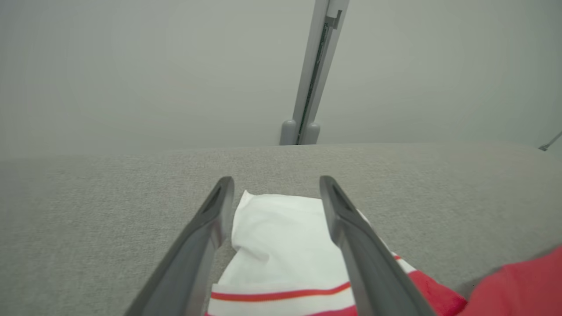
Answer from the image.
### What is the distance between the camera and pixel (x=78, y=170)?
A: 7.3 cm
B: 14.9 cm
C: 21.3 cm
D: 10.4 cm
C

### What is the distance between the camera and pixel (x=423, y=208)?
A: 22.8 cm
B: 14.1 cm
A

### What is the distance between the camera and pixel (x=72, y=191)?
A: 19.0 cm
B: 10.1 cm
A

